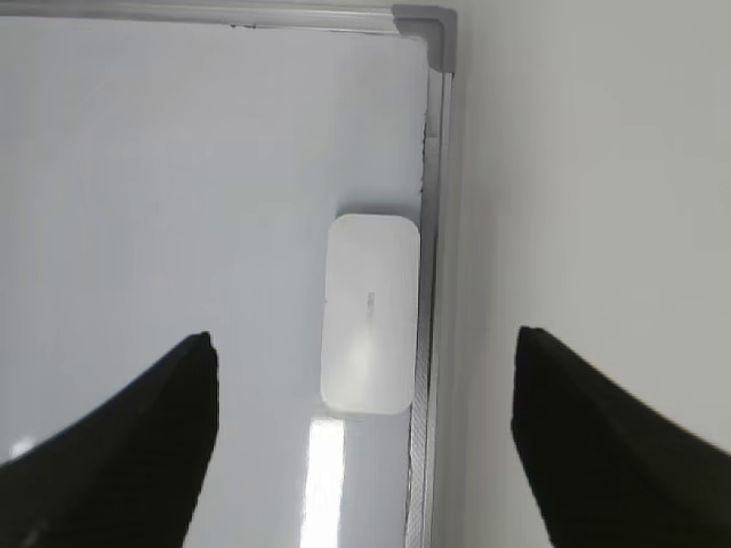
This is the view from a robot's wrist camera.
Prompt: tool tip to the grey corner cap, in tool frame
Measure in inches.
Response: Right 2.2 inches; up 2.2 inches; forward 13.0 inches

